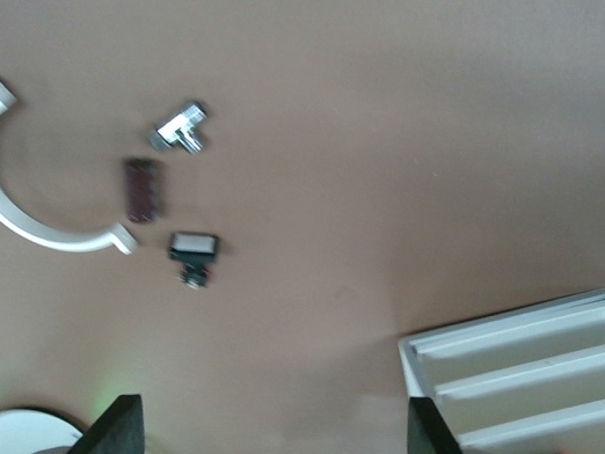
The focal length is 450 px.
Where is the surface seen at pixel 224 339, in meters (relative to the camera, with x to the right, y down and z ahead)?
(-0.100, 0.145, 0.567)

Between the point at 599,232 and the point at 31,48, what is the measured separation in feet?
2.05

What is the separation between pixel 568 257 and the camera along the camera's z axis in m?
0.54

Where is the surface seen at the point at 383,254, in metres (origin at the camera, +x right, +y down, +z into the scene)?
(0.094, 0.032, 0.522)

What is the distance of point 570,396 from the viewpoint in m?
0.51

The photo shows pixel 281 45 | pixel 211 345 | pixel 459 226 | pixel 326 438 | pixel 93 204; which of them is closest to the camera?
pixel 281 45

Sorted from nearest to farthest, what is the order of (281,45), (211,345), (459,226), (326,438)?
(281,45) < (459,226) < (211,345) < (326,438)

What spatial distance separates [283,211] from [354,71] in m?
0.16

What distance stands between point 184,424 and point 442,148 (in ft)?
1.69

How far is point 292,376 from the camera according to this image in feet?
1.99

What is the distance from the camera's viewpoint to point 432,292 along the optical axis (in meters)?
0.55

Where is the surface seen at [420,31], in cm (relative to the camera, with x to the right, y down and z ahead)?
(10.6, -17.6, 41.4)

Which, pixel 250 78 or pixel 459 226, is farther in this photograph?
pixel 459 226

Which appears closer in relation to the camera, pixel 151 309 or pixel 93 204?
pixel 93 204

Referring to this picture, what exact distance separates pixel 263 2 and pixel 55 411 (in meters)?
0.59

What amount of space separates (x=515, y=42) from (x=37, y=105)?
1.471 ft

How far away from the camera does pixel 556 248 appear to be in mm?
534

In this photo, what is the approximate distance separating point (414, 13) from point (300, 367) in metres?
0.44

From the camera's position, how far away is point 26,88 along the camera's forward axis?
41.5 centimetres

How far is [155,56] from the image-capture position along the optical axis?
1.343ft

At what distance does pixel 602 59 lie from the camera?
43.6cm

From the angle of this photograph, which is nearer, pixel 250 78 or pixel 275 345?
pixel 250 78

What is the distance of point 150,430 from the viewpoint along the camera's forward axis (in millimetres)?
639
